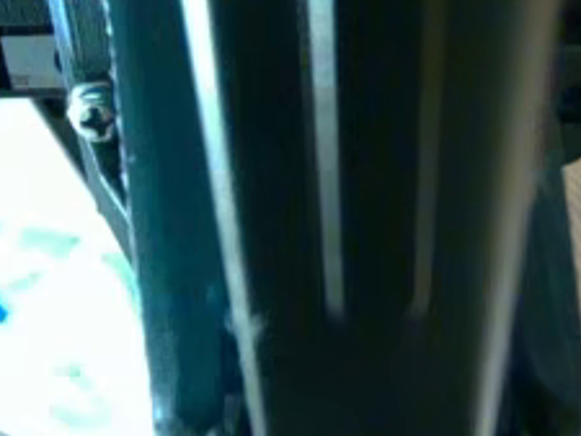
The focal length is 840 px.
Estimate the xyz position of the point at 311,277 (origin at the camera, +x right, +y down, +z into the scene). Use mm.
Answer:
(1, 4, 52)

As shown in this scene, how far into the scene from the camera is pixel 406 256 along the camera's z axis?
0.167 ft

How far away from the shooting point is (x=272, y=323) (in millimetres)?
54

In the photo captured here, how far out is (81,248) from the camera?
41.24 inches

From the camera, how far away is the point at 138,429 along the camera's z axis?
1152mm

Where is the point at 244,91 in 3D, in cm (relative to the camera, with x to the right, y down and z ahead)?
(-0.2, -0.7, 4.6)

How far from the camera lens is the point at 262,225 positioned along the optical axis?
0.050 metres

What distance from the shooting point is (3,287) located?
3.439 feet

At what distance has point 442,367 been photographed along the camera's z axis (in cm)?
5.5

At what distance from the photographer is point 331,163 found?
4.8cm

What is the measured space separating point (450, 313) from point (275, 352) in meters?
0.012

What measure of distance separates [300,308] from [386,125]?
0.013 metres

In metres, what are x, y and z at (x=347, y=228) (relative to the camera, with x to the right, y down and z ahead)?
(0.004, 0.001, 0.050)

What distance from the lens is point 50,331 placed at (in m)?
1.079
